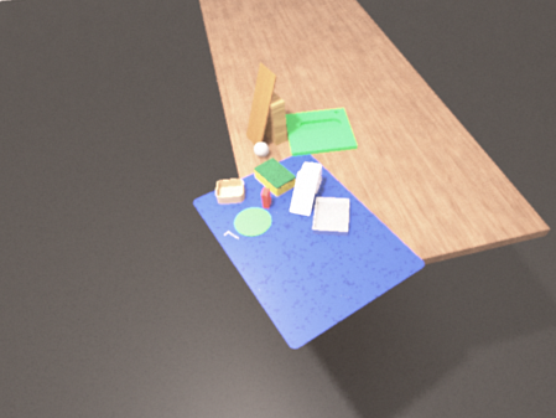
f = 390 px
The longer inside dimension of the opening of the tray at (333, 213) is 102 mm.
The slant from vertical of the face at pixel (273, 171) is 90 deg.
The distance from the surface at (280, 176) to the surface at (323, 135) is 237 mm.
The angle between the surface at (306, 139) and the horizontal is 0 deg.
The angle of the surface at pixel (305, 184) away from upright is 54 deg.
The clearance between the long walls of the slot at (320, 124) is 47 mm.
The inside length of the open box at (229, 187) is 67 mm.
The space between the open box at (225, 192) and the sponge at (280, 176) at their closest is 45 mm.
